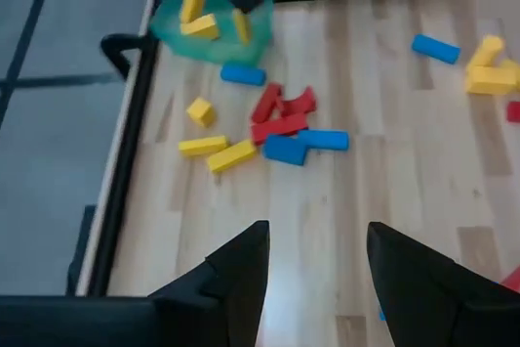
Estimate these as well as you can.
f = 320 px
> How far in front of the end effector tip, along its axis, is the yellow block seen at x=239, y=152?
roughly 37.1 centimetres
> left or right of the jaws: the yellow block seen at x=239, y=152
left
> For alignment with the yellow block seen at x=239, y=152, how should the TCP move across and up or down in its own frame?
left 9.0 centimetres, down 7.2 centimetres
